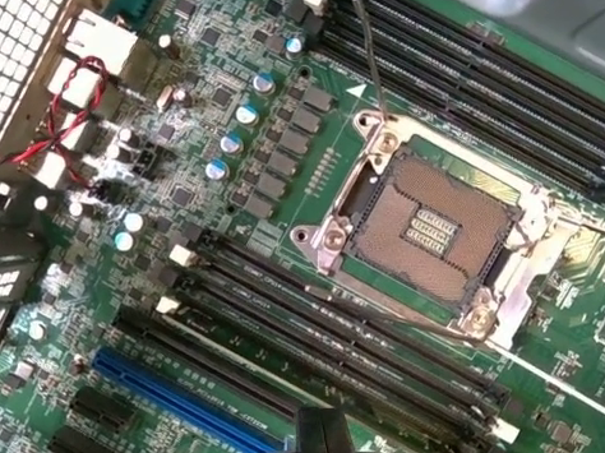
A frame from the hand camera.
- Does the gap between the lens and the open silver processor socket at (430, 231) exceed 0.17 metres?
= yep
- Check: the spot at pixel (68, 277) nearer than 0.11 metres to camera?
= nope
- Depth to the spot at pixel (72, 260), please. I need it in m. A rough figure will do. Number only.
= 0.22
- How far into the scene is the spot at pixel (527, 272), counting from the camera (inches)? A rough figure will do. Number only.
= 8
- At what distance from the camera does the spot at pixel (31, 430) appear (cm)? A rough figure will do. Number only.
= 22
